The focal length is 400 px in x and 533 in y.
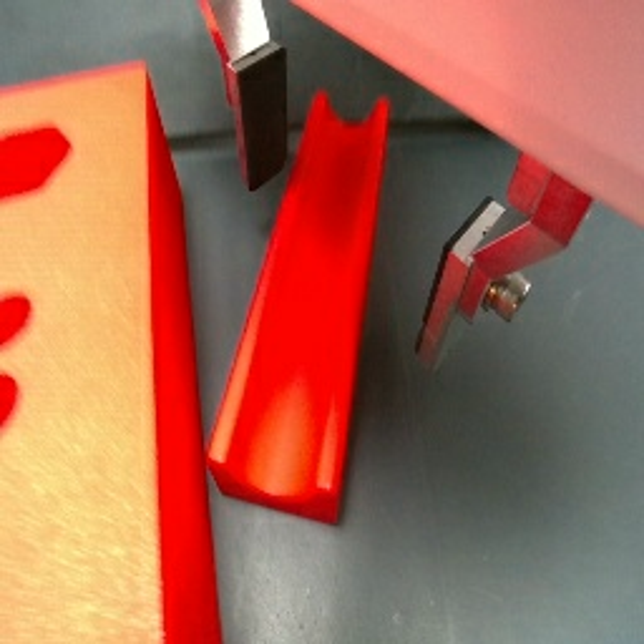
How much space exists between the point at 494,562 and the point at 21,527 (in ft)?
0.40

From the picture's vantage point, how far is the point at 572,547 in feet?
0.39

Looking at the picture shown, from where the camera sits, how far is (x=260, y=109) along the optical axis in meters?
0.14

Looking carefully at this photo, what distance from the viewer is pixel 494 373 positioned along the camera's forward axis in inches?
5.86

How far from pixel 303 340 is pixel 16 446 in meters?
0.09

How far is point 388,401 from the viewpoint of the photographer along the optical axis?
0.477 feet

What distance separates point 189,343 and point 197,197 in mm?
78

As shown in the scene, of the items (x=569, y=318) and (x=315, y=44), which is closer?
(x=569, y=318)

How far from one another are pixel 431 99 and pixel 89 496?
0.684 feet

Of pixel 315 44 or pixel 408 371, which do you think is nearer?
pixel 408 371

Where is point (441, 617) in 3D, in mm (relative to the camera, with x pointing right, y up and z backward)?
(37, -63, -112)

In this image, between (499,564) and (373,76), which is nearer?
(499,564)

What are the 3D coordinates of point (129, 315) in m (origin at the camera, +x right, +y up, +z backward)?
(-0.049, 0.002, -0.103)

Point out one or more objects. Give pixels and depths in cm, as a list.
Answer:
- board [76,328]: 10.2 cm

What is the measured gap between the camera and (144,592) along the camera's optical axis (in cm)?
7.2

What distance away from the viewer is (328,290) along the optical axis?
0.16 meters

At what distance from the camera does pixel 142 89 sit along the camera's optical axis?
15.8cm

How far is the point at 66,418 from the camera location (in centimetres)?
8.9
